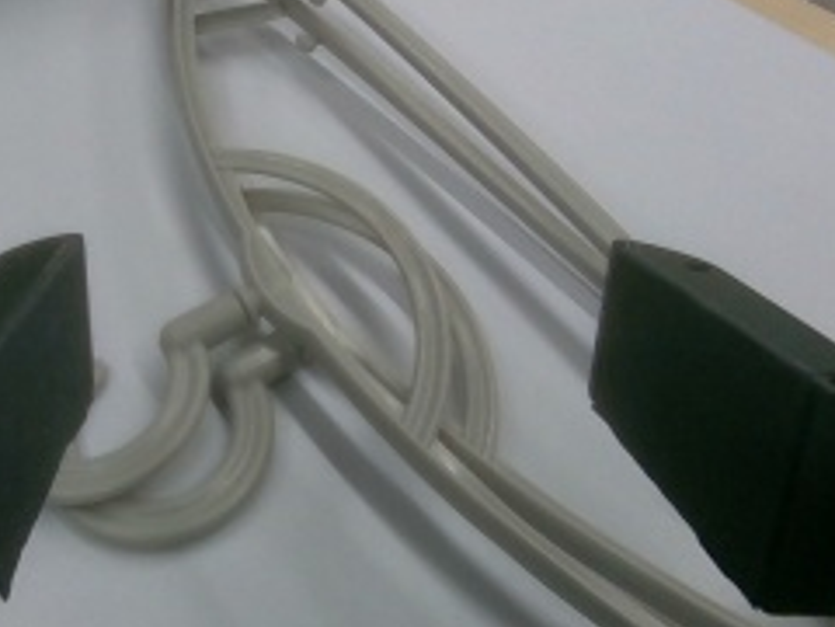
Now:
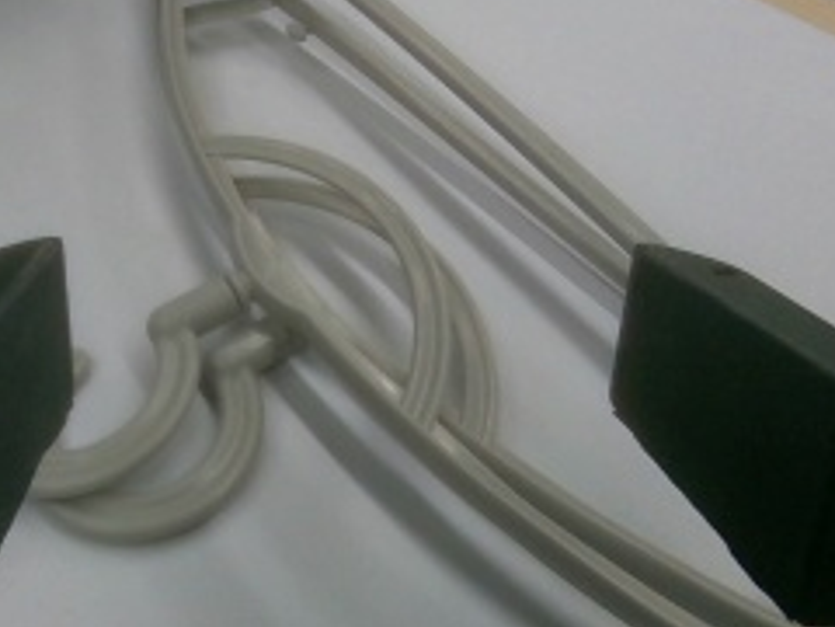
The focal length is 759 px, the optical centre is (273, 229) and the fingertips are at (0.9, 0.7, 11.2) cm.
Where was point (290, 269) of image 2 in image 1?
[298, 285]
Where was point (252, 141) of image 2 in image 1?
[260, 155]
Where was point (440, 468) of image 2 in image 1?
[440, 482]
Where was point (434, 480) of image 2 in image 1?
[432, 492]
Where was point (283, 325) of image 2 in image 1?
[290, 341]
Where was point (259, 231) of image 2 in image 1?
[268, 246]
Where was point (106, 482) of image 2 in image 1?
[122, 490]
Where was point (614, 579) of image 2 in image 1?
[600, 590]
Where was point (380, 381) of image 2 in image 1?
[383, 396]
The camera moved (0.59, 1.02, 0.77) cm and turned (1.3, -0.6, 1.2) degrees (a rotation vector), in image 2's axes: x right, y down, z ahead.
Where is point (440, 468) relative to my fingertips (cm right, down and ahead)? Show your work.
In image 1: (440, 482)
Lens distortion: small
With the camera's turn undone = (440, 482) rotated by (-1.3, 0.6, -1.2) degrees = (455, 498)
Shift in y = 498 − 468 = 30 px
Pixels from centre = 498 − 229 = 269 px
Depth = (focal length × move down − pixels from centre × move ahead) / shift = (759 × 1.02 − 269 × 0.77) / 30 = (774.18 − 207.13) / 30 = 567.05 / 30 = 18.9 cm
Right of the camera = (x − centre x) × depth / focal length = (440 − 273) × 18.9 / 759 = 4.2 cm
Down from the camera = (y − centre y) × depth / focal length = (468 − 229) × 18.9 / 759 = 6.0 cm
Offset = (right, down, depth) − fingertips = (4.2, 6.0, 18.9) − (0.9, 0.7, 11.2) = (3.3, 5.3, 7.7) cm
Between the fingers? no
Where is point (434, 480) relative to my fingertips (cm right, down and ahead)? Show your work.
In image 1: (432, 492)
Lens distortion: small
With the camera's turn undone = (432, 492) rotated by (-1.3, 0.6, -1.2) degrees = (447, 509)
Shift in y = 509 − 480 = 29 px
Pixels from centre = 509 − 229 = 280 px
Depth = (focal length × move down − pixels from centre × move ahead) / shift = (759 × 1.02 − 280 × 0.77) / 29 = (774.18 − 215.6) / 29 = 558.58 / 29 = 19.3 cm
Right of the camera = (x − centre x) × depth / focal length = (434 − 273) × 19.3 / 759 = 4.1 cm
Down from the camera = (y − centre y) × depth / focal length = (480 − 229) × 19.3 / 759 = 6.4 cm
Offset = (right, down, depth) − fingertips = (4.1, 6.4, 19.3) − (0.9, 0.7, 11.2) = (3.2, 5.7, 8.1) cm
Between the fingers? no
